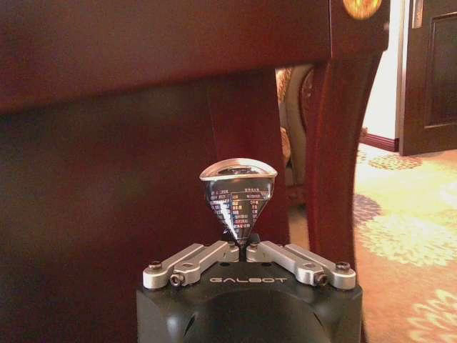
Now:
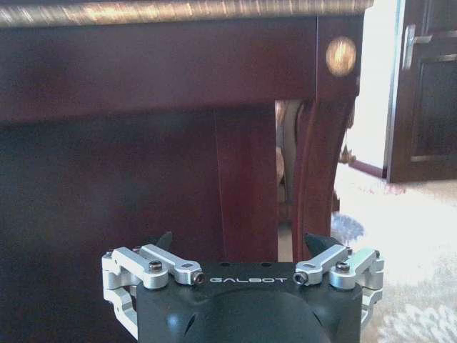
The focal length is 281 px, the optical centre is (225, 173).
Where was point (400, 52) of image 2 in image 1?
[409, 9]
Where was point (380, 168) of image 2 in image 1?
[392, 139]
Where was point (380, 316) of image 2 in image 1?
[407, 304]
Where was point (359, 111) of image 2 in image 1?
hidden
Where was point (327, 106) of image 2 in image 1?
[344, 65]
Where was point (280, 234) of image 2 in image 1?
[291, 219]
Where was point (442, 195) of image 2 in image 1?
out of view
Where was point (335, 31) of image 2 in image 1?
out of view
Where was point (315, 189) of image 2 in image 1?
[333, 171]
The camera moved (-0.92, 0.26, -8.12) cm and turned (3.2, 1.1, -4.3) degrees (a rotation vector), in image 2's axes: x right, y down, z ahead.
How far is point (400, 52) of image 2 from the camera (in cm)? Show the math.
Match in image 1: (409, 9)
Lens distortion: small
Corrected for the turn = (409, 9) rotated by (-3.2, -1.1, 4.3) degrees = (407, 45)
Shift in x = 407 - 400 = 7 px, too small to triangulate
Depth by eye ≈ 172.3 cm
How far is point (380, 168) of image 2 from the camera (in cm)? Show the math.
Match in image 1: (392, 139)
Lens distortion: small
Corrected for the turn = (392, 139) rotated by (-3.2, -1.1, 4.3) degrees = (386, 167)
Shift in x = 386 - 380 = 6 px, too small to triangulate
Depth by eye ≈ 203.4 cm
